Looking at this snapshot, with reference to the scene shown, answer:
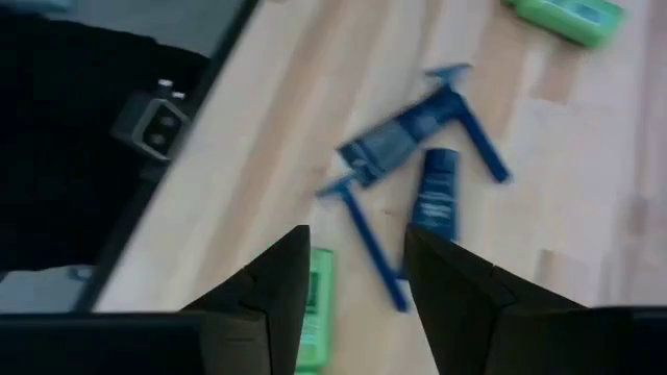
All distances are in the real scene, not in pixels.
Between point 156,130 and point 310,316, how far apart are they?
0.196 m

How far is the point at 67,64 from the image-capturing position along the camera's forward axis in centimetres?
37.8

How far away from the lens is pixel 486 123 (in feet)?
0.955

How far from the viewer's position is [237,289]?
0.065 meters

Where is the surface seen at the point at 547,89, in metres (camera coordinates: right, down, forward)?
(0.188, -0.085, 0.294)

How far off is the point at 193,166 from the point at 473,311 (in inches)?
11.56

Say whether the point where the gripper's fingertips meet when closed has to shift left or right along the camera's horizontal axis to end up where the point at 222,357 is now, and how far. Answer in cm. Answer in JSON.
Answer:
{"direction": "left", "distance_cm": 2.3}

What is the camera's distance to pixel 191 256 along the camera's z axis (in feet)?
0.934

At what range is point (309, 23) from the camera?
350mm

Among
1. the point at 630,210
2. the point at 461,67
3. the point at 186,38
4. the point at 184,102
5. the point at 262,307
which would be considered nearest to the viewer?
the point at 262,307

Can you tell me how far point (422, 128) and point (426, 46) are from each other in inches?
4.04

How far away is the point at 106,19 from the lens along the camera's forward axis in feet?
1.308

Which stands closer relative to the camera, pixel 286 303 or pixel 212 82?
pixel 286 303

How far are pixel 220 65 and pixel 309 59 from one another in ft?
0.302

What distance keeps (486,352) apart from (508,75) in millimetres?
303

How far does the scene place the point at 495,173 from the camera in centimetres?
27.2

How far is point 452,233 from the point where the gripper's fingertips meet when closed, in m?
0.167

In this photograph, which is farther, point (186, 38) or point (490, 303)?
point (186, 38)

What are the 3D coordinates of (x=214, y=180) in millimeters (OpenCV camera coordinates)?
(-106, -5, 305)

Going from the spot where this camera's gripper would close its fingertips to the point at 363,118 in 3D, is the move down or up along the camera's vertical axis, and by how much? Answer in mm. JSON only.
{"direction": "up", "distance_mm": 80}

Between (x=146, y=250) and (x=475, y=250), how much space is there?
0.272m

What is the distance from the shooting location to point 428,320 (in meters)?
0.088

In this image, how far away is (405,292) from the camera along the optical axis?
25.5 centimetres

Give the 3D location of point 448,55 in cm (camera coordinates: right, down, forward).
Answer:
(10.9, -12.2, 31.7)

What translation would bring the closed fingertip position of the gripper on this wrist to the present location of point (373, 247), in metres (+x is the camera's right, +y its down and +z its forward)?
(0.021, 0.029, 0.155)

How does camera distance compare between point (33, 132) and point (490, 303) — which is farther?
point (33, 132)

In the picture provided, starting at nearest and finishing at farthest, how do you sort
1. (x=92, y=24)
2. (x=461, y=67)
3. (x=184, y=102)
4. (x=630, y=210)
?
(x=630, y=210)
(x=461, y=67)
(x=184, y=102)
(x=92, y=24)
